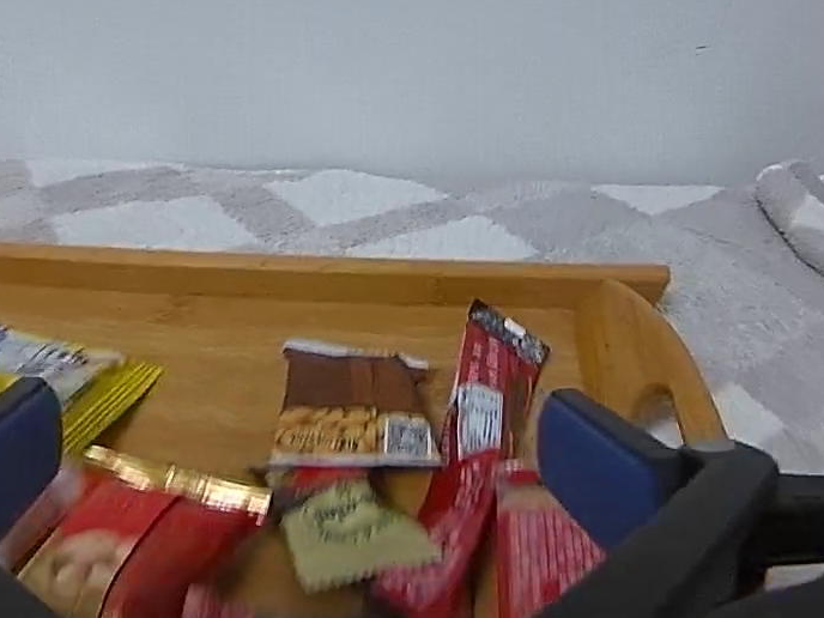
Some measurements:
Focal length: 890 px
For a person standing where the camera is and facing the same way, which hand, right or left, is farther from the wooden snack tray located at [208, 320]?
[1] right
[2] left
1

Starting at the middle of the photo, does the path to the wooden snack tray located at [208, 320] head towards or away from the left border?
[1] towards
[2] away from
1

